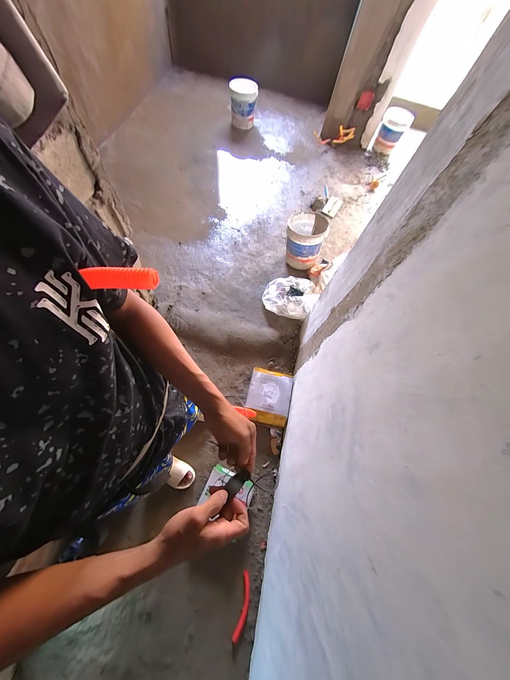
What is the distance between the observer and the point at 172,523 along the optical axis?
292 millimetres

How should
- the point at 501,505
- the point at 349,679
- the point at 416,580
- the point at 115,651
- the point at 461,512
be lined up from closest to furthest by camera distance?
the point at 501,505, the point at 461,512, the point at 416,580, the point at 349,679, the point at 115,651

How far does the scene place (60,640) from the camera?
0.89 meters

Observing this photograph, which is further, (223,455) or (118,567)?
(223,455)

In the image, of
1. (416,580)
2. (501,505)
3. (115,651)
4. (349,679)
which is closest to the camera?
(501,505)

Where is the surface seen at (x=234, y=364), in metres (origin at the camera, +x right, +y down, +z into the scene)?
(-0.130, 0.153, 1.423)

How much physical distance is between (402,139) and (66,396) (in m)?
2.88

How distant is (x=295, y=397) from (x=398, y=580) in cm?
89.7

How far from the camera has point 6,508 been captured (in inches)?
7.68

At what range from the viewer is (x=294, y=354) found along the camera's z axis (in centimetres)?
147.8

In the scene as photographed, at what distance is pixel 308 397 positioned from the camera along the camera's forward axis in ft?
3.47

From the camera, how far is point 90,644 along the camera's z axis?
0.90 m

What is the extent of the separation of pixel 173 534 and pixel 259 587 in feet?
3.92

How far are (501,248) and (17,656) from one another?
2.540ft

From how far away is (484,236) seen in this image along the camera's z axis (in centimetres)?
36.0

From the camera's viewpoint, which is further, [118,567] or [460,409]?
[460,409]

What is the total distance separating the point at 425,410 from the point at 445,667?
1.012 feet

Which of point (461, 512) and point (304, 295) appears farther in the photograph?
point (304, 295)

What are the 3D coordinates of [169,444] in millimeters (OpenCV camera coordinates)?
(-194, 236, 508)

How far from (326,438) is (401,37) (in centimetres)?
200.4

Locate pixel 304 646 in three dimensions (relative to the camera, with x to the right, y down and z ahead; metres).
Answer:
(0.131, 0.809, 0.591)

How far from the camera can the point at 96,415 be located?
0.867 ft

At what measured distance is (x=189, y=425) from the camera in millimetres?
703
